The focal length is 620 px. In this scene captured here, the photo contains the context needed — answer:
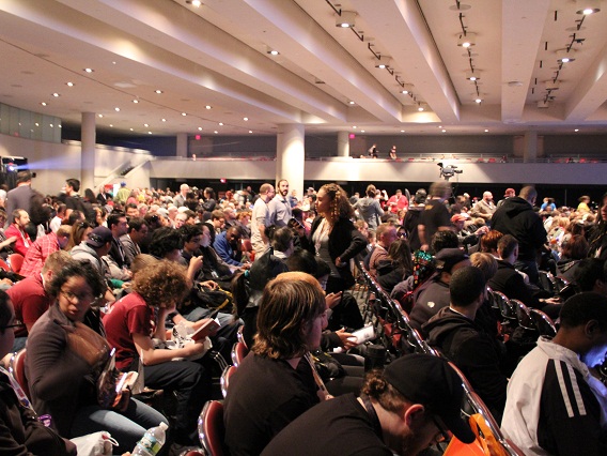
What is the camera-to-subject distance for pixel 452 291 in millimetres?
3295

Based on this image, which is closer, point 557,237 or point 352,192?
point 557,237

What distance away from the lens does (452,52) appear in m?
13.2

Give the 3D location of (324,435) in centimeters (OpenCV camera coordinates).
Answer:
(5, 54, 161)

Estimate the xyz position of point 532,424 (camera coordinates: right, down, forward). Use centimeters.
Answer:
(85, 73, 232)

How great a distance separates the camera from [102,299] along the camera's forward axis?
14.5ft

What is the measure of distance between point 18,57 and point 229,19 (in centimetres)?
591

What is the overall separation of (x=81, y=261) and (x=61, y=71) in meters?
13.0

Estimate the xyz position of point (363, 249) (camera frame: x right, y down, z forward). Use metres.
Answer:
(0.60, 0.22, 6.11)

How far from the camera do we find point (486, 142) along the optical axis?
93.7ft

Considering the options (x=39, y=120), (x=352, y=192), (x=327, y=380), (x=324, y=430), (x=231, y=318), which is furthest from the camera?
(x=352, y=192)

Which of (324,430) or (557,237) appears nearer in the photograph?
(324,430)

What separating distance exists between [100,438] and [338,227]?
3.89m

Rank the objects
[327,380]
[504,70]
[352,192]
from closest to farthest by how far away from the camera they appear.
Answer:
[327,380]
[504,70]
[352,192]

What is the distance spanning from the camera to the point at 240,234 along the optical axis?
9069 millimetres

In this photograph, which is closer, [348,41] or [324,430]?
[324,430]

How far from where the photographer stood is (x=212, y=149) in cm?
3343

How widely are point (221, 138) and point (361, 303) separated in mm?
25980

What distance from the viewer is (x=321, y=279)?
4.55 m

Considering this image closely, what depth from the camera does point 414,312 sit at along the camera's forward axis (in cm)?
411

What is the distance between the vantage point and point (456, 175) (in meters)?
25.0

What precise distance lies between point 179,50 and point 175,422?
28.6 feet

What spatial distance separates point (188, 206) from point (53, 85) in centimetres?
810
